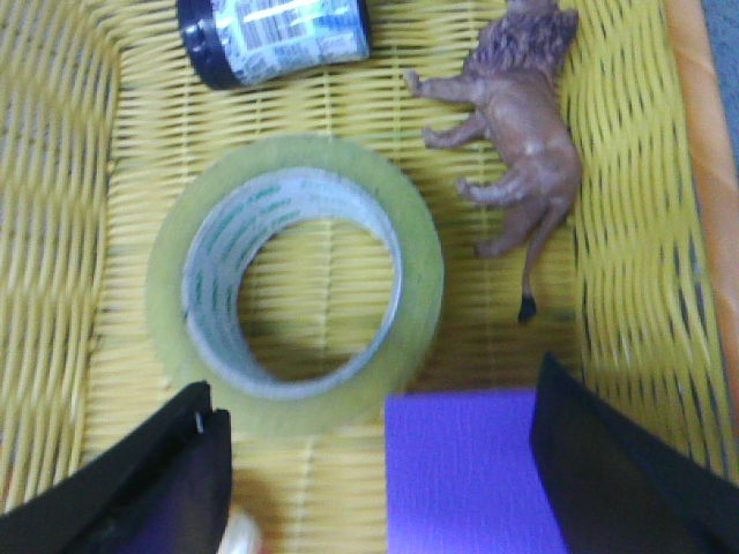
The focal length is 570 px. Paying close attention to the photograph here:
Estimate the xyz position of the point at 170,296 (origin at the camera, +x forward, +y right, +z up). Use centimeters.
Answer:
(21.5, -7.4, -1.2)

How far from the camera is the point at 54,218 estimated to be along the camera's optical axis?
25.8 cm

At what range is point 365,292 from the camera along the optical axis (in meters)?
0.258

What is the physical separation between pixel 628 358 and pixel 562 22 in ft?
0.461

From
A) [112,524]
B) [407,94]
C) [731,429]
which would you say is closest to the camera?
[112,524]

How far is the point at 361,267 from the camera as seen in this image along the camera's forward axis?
0.261 metres

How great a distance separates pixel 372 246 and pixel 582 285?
0.305 ft

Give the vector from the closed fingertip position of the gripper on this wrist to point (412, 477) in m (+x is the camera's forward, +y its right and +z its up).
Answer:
(0.062, 0.012, -0.035)

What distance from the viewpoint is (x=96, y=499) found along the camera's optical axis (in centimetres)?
7.4

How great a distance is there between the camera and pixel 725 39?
278 mm

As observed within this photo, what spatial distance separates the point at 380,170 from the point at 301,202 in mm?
44

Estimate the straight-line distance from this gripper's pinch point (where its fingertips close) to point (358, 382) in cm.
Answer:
8.2

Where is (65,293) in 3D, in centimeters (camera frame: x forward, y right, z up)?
(25.7, -13.5, -1.4)

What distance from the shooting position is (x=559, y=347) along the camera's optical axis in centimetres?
24.1

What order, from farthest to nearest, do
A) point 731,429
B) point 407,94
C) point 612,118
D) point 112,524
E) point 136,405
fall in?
1. point 407,94
2. point 136,405
3. point 612,118
4. point 731,429
5. point 112,524

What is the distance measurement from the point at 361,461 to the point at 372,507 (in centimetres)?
1.8

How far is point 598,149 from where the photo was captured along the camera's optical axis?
23.9 centimetres

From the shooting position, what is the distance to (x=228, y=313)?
0.240m

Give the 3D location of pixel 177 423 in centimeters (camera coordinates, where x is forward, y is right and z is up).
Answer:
(9.4, -3.1, -2.6)

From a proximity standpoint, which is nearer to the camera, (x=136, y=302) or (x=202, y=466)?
(x=202, y=466)

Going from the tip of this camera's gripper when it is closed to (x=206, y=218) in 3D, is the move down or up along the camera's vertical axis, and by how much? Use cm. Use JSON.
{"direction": "up", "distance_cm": 4.9}

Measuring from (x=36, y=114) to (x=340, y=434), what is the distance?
19.5cm

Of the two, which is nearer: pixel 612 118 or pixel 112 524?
pixel 112 524

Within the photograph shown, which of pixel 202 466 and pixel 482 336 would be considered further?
pixel 482 336

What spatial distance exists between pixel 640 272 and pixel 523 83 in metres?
0.089

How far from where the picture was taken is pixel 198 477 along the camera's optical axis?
0.323 feet

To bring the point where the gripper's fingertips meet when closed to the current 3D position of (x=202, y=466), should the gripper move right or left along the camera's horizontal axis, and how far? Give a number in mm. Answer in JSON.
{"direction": "left", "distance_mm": 32}
